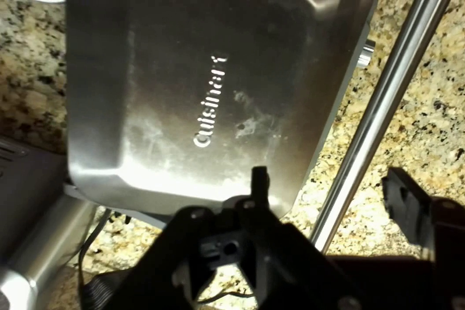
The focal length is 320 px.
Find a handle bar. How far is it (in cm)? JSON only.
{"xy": [378, 110], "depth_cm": 24.3}
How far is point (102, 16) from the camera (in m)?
0.211
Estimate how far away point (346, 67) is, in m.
0.271
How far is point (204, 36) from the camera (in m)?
0.235
